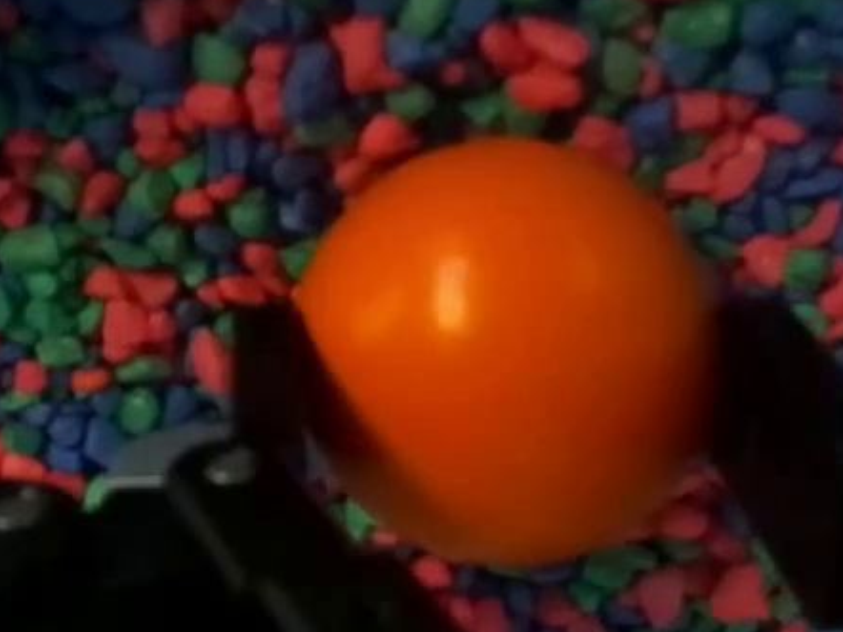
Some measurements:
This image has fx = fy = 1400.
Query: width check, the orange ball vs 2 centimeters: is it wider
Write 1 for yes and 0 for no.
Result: 1
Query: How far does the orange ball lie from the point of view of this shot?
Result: 15.3 centimeters
